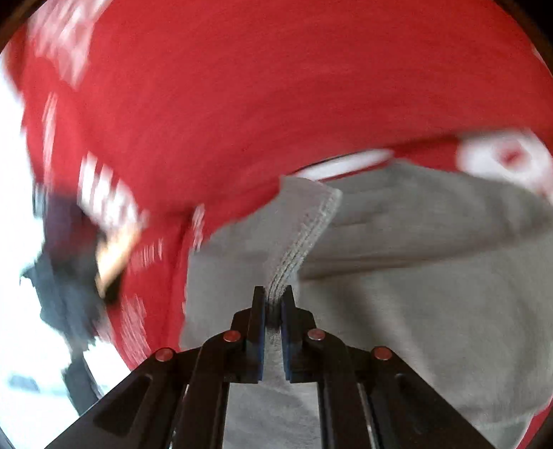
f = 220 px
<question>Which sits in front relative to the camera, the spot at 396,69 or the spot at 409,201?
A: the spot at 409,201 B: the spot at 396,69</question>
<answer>B</answer>
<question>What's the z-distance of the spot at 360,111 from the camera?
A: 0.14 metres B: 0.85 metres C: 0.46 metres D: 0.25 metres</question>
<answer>A</answer>
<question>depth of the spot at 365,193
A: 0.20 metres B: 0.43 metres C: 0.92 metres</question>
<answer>A</answer>
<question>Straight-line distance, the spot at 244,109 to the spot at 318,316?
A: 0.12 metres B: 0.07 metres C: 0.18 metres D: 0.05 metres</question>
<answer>C</answer>
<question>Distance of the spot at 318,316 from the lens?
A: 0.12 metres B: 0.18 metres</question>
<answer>B</answer>
